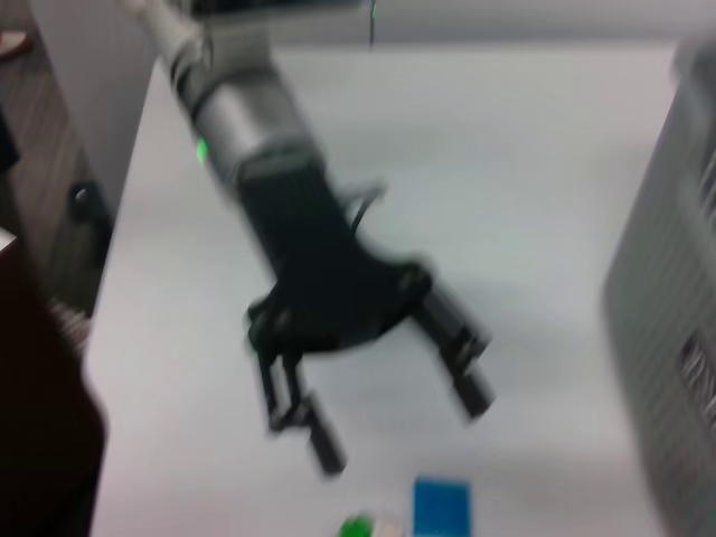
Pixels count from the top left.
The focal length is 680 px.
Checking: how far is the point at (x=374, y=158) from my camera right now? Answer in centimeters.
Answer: 57.3
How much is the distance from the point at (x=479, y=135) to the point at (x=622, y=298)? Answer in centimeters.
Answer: 21.3
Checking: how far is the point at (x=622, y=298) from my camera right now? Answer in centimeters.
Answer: 44.1
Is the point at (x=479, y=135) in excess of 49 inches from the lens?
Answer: nope
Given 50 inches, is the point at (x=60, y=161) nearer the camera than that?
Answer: nope
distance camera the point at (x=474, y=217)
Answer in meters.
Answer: 0.524
